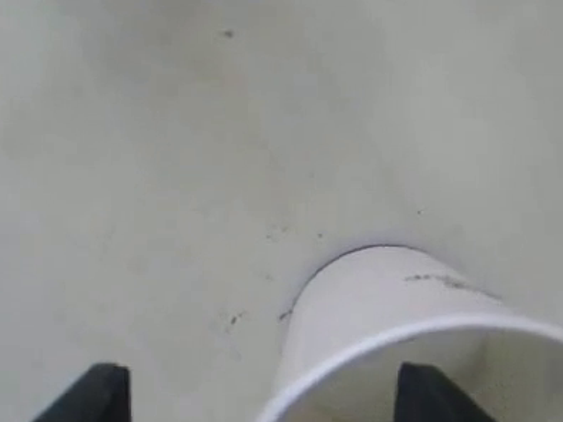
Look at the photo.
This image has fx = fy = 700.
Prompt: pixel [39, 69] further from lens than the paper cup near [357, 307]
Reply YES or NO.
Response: YES

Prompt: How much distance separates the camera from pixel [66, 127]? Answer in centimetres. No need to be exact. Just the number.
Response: 18

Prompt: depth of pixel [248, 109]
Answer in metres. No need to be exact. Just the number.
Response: 0.18

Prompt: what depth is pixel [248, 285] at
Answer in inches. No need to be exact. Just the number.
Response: 8

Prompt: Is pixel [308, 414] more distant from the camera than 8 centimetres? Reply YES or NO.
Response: YES

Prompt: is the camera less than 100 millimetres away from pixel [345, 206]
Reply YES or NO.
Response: NO

